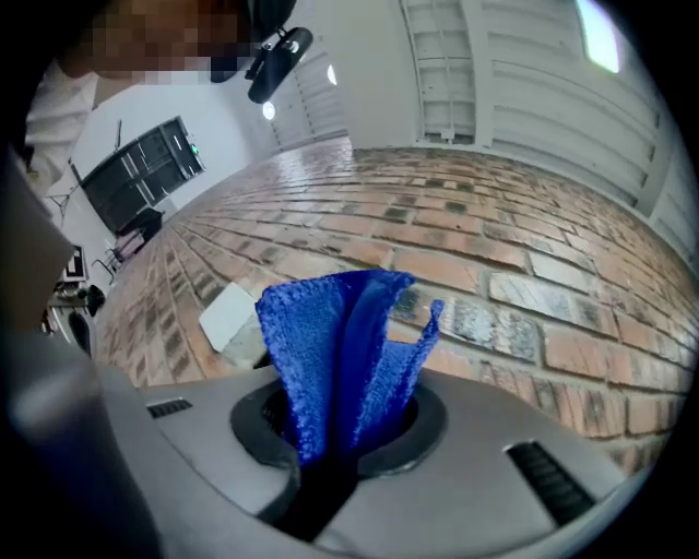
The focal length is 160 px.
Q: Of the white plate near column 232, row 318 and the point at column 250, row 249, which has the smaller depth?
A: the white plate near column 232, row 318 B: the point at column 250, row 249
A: A
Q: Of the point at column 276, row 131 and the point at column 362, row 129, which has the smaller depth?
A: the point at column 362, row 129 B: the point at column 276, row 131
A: A
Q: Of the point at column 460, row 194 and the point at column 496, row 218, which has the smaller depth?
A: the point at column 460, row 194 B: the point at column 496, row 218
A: B
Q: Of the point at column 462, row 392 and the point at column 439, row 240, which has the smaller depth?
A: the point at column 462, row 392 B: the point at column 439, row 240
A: A
